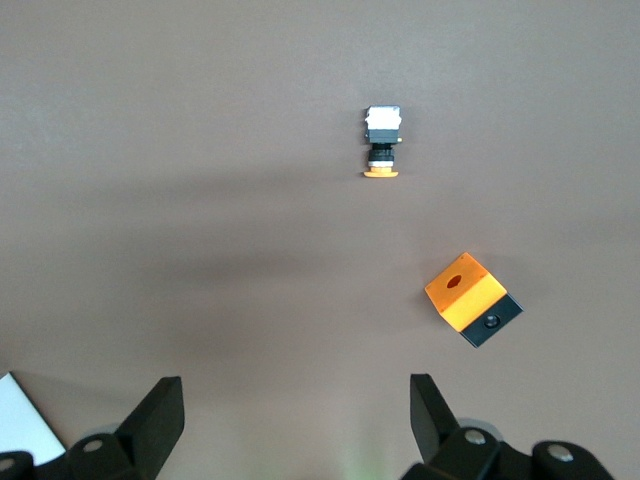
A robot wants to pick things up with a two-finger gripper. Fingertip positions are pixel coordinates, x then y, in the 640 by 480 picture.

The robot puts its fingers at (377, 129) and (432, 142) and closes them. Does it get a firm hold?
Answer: No

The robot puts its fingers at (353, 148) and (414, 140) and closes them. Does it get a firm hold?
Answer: Yes

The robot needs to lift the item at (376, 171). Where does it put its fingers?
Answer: [[356, 141], [409, 141]]

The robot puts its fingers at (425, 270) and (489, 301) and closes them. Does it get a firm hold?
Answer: No

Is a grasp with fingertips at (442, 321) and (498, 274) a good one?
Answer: Yes

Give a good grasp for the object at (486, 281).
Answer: [[443, 323], [504, 278]]

